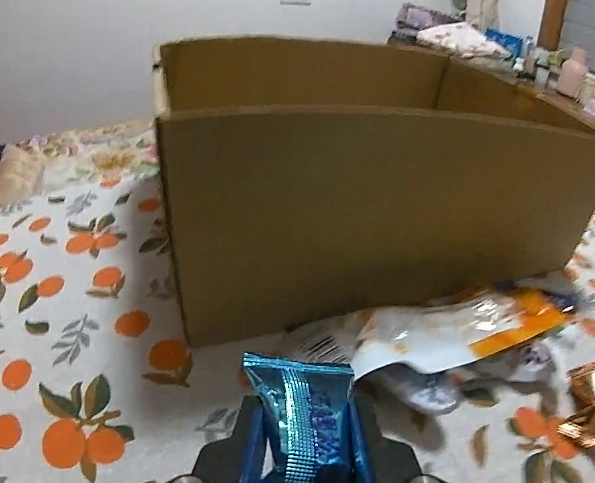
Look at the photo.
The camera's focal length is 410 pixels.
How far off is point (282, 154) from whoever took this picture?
15.6 centimetres.
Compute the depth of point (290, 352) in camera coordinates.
20.6 centimetres.
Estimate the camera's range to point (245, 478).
7.2 centimetres.
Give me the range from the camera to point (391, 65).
39.4 centimetres.
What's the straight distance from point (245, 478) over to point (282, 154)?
11.7 centimetres.
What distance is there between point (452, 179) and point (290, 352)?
12.1 centimetres.
